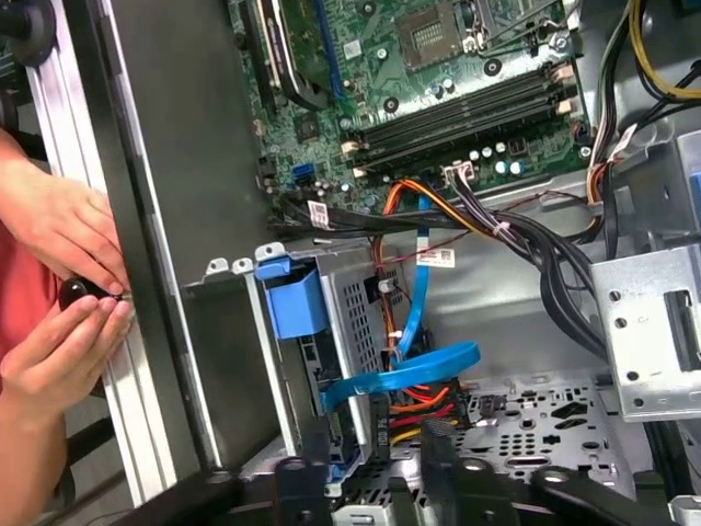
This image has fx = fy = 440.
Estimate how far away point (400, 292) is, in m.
0.314
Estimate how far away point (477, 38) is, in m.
0.299
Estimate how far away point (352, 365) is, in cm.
22.6
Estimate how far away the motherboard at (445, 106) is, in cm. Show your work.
Real size ≈ 25.5 cm
Edges: (251, 106), (582, 106)
Size in pixels = 582 - 251 = 331 px
Depth = focal length * real size / size in pixels = 440 * 25.5 / 331 = 33.9 cm
